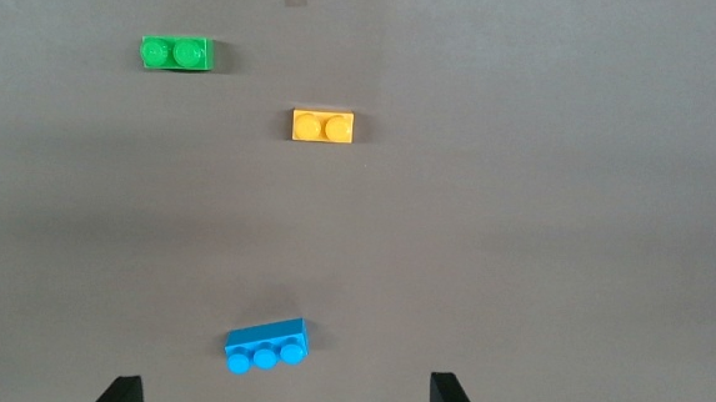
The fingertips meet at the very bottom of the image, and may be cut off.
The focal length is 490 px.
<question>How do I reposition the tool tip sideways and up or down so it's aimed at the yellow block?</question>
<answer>Right: 1.3 centimeters / up: 10.9 centimeters</answer>
